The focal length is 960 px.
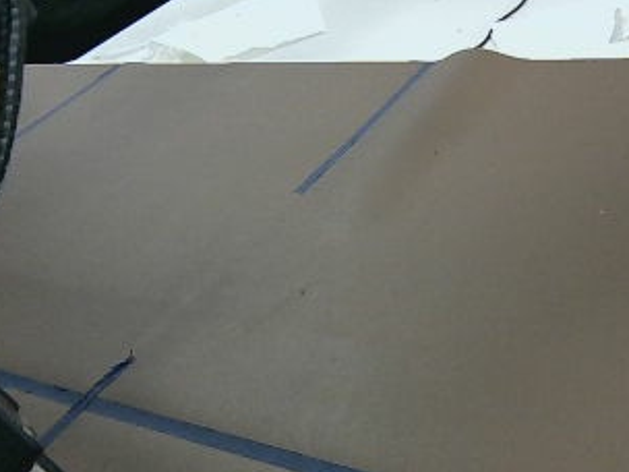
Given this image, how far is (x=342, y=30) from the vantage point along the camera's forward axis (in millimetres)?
1226

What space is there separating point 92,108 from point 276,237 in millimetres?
399

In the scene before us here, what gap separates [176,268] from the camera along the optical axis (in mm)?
660

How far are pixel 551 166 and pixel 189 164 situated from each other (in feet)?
1.038

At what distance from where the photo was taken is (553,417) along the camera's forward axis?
1.407 ft

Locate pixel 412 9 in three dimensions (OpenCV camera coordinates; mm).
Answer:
(125, -290, 1210)

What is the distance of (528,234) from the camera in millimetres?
550

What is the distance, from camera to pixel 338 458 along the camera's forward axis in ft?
1.504

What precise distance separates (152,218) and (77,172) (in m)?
0.149

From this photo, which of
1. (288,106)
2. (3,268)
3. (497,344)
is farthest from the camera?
(288,106)

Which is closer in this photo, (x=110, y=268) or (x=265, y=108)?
(x=110, y=268)

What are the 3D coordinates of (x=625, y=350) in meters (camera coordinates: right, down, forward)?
(0.148, 0.055, 0.445)

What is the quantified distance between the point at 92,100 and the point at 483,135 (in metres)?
0.480

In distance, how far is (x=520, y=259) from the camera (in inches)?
21.02

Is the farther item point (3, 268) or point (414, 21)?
point (414, 21)

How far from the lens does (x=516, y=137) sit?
0.648 m

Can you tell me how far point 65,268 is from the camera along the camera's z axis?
28.16 inches

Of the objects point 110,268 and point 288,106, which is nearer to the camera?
point 110,268

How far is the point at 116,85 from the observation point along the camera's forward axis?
1013 millimetres

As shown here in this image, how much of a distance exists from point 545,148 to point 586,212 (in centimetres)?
8.9

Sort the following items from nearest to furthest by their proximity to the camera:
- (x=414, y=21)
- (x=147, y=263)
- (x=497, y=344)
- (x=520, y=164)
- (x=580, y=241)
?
(x=497, y=344), (x=580, y=241), (x=520, y=164), (x=147, y=263), (x=414, y=21)

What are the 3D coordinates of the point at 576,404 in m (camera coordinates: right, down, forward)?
(0.120, 0.078, 0.430)

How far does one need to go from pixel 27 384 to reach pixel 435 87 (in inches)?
14.49
